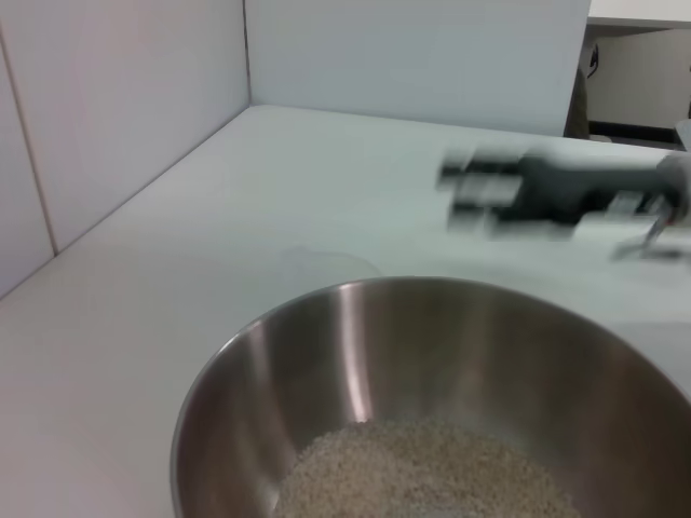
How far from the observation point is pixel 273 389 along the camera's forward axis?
0.340 m

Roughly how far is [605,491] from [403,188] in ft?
1.268

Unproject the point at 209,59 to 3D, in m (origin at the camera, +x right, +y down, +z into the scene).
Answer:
(-0.143, -0.226, 0.738)

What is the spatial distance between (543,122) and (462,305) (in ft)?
1.569

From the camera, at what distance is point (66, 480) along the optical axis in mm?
355

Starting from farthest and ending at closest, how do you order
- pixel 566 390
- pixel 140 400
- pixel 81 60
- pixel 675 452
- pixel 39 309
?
pixel 81 60 > pixel 39 309 > pixel 140 400 > pixel 566 390 > pixel 675 452

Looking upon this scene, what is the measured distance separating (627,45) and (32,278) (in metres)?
1.592

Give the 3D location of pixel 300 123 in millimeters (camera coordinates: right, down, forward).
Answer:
(-46, -169, 802)

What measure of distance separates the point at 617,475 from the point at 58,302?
0.387 metres

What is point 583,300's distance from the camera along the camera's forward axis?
49.4cm

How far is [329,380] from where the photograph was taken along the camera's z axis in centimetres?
36.5

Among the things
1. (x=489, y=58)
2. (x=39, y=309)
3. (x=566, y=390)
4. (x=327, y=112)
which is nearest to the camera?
(x=566, y=390)

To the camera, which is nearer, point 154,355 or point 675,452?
point 675,452

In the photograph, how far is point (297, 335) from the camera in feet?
1.146

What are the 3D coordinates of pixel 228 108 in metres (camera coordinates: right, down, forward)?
(-0.133, -0.187, 0.802)

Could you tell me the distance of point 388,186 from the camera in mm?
657

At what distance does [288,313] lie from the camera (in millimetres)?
344

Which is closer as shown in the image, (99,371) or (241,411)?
(241,411)

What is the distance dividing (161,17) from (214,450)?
47.9 centimetres

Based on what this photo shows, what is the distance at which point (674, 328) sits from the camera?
467mm

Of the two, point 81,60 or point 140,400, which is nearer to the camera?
point 140,400

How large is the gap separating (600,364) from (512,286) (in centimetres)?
18.2

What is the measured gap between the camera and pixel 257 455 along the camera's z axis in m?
0.329
